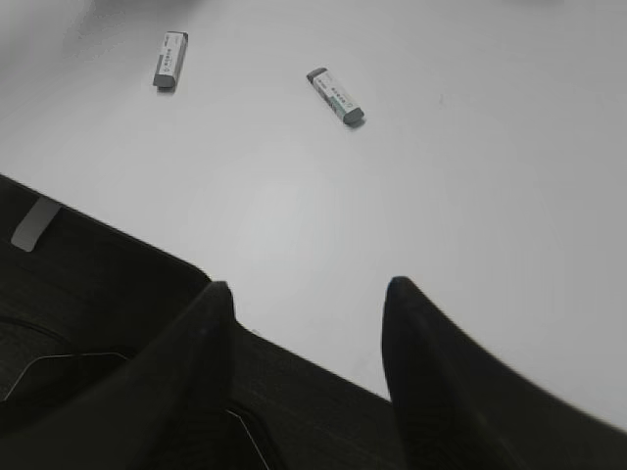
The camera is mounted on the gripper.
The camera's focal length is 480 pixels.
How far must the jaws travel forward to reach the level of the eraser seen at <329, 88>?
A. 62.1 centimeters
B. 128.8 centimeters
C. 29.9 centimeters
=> C.
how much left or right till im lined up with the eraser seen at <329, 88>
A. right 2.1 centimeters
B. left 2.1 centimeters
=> A.
